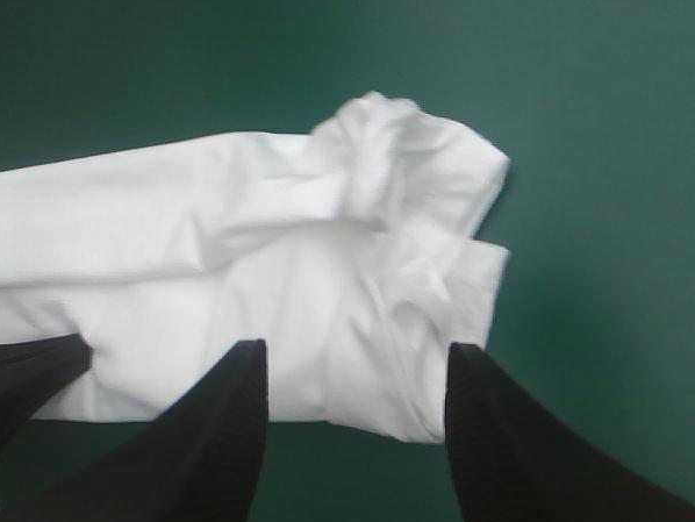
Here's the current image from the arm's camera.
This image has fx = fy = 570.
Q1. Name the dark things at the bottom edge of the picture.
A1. They look like the black fingers of a gripper.

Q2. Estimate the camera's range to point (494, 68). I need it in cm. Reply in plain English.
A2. It's roughly 28.3 centimeters from the lens.

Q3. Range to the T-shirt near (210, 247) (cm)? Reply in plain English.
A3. Roughly 33.2 centimeters from the viewpoint.

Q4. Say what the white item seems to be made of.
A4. It seems to be made of soft fabric.

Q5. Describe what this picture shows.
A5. A crumpled, loosely folded piece of white cloth, possibly a garment, lies on a dark green surface, with dark gripper fingers reaching in from the bottom and left edges.

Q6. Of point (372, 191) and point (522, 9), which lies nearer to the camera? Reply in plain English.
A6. That's point (372, 191).

